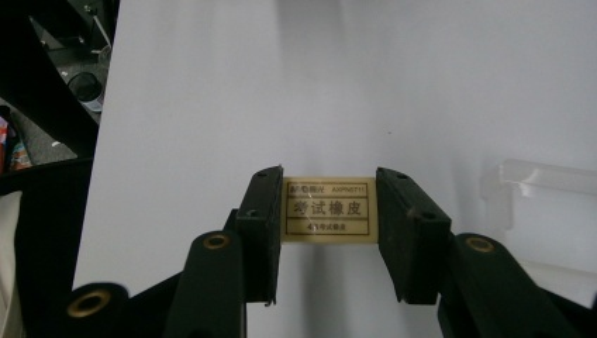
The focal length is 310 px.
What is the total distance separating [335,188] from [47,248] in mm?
273

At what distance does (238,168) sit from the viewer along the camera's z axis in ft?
0.522

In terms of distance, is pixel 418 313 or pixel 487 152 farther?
pixel 487 152

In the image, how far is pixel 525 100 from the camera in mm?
162

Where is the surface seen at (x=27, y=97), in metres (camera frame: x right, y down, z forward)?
(-0.292, -0.077, 0.328)

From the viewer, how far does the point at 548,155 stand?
150 millimetres

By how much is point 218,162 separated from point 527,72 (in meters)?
0.176

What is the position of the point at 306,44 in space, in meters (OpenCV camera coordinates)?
(0.005, -0.075, 0.185)

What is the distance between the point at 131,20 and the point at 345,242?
0.208 m

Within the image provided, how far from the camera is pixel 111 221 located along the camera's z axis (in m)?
0.154

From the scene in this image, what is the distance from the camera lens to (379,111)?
0.542ft

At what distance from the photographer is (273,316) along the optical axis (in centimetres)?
13.3

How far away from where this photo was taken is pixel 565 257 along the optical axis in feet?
0.436

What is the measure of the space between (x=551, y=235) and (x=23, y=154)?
47.45 inches

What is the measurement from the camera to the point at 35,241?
249mm

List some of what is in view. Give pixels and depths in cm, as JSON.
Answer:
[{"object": "cream eraser", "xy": [327, 210], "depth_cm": 8.7}]

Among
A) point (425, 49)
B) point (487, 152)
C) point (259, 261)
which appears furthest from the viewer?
point (425, 49)

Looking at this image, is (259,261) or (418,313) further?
(418,313)
